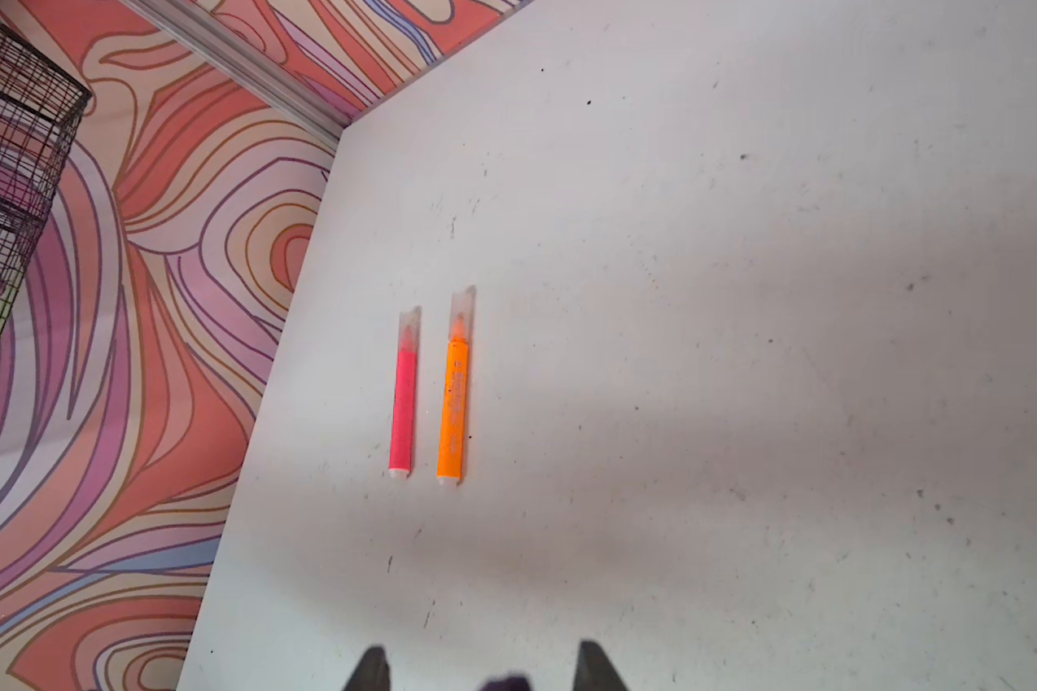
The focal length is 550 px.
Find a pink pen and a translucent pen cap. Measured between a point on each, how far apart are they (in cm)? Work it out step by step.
Pink pen: pixel (402, 435), depth ≈ 41.9 cm
Translucent pen cap: pixel (462, 307), depth ≈ 42.9 cm
Offset across the image ≈ 10.4 cm
Depth offset = 42.9 − 41.9 = 1.0 cm
Distance = √(offset across the image² + depth offset²) = √(10.4² + 1.0²) = 10.4 cm
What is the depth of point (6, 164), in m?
0.55
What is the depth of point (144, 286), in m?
0.64
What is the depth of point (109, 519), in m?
0.62
